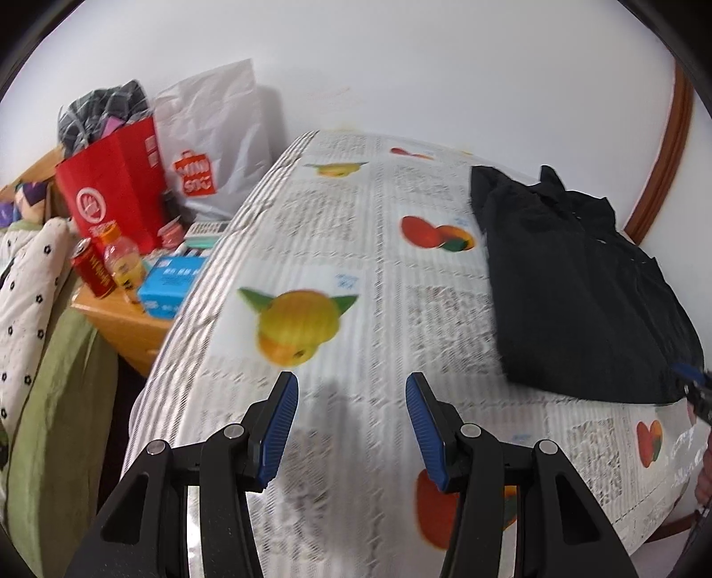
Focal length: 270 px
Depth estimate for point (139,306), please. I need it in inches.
Around 13.8 in
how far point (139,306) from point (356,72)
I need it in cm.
Around 56.9 cm
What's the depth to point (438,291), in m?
Around 0.219 m
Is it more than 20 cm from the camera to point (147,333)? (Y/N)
Y
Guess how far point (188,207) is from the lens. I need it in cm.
Around 47.7 cm
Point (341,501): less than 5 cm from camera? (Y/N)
N
